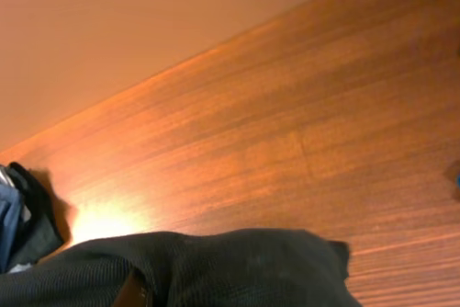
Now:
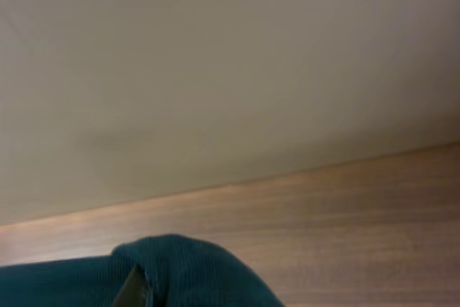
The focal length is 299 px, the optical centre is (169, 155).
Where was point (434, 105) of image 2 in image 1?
out of view
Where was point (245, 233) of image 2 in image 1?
[234, 77]
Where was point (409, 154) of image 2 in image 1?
out of view
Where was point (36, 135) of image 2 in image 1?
[40, 24]
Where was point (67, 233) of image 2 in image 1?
[88, 123]
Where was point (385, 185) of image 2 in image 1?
[348, 5]
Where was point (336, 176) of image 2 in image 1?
[306, 11]
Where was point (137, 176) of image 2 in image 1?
[134, 53]
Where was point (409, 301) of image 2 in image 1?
[366, 83]
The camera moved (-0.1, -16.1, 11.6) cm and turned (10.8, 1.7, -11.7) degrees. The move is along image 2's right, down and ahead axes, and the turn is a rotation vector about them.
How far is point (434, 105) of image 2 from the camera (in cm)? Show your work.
Same point in image 1: out of view, so can't triangulate
Depth ≈ 45.4 cm
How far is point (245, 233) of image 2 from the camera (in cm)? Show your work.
Same point in image 1: (234, 77)
Lens distortion: small
Corrected for the turn = (234, 77) rotated by (-10.8, -1.7, 11.7) degrees = (232, 148)
Disparity in y = 148 - 233 = -85 px
Pixels from centre = 148 - 155 = -7 px
Depth = (focal length · move down - pixels from centre · move ahead) / disparity = (299 · (-16.1) - (-7) · 11.6) / (-85) = (-4813.9 - (-81.2)) / (-85) = -4732.7 / (-85) = 55.7 cm
